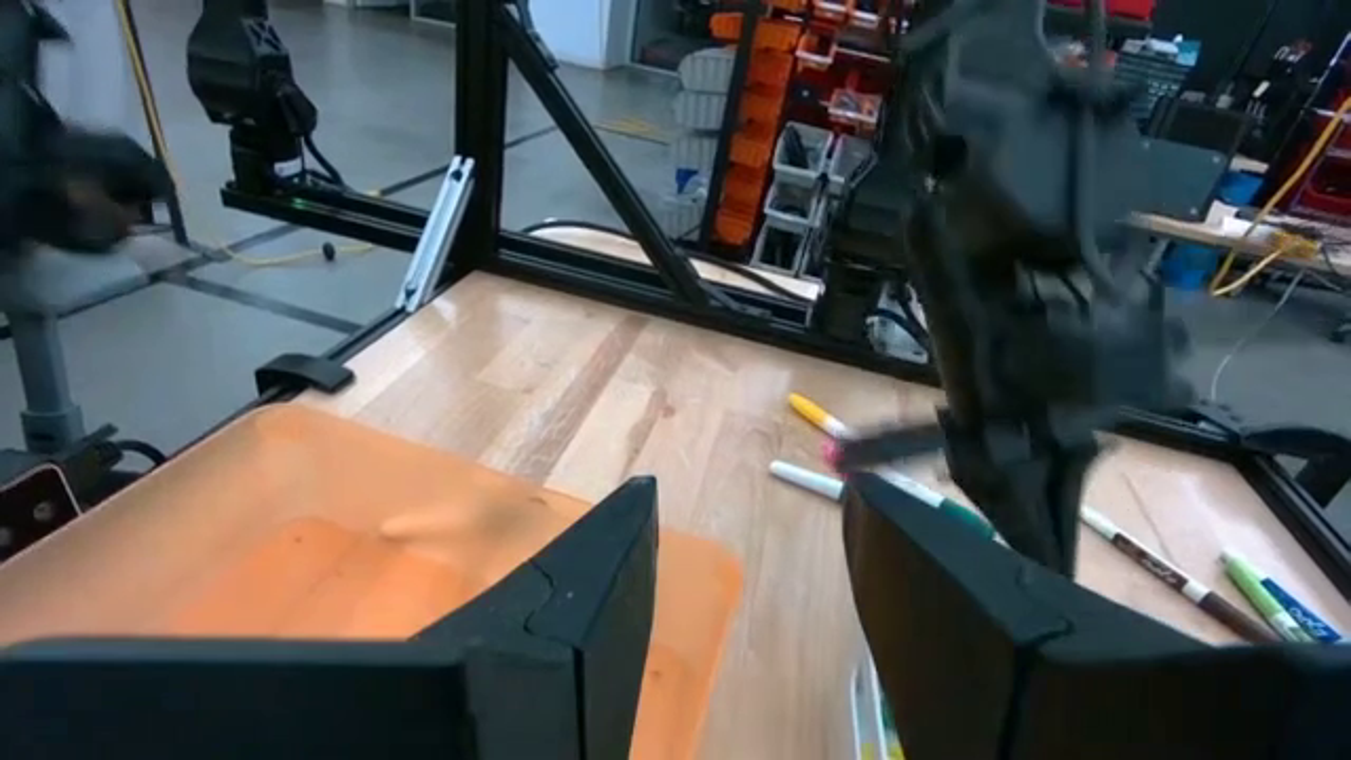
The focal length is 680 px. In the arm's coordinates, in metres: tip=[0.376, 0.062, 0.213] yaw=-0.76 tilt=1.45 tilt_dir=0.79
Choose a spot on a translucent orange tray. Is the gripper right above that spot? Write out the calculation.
Translucent orange tray: pixel (311, 530)
Going straight down, the gripper lands: below the picture
Gap right in the picture: about -0.177 m
Gap up in the picture: about 0.197 m
Picture right, in the arm's axes = (cos(yaw), sin(yaw)) = (cos(-0.76), sin(-0.76)) = (0.725, -0.689)
Picture up, in the arm's axes = (-sin(yaw), cos(yaw)) = (0.689, 0.725)
Move = gap right * picture right + gap up * picture up = -0.177 * (0.725, -0.689) + 0.197 * (0.689, 0.725) = (0.007, 0.265) m
Goal = tip + move = (0.376, 0.062) + (0.007, 0.265) = (0.383, 0.327) m
Distance to move = sqrt(0.007^2 + 0.265^2) = 0.265 m
Lined up (within 0.02 m)? 0.265 >= 0.02, so no
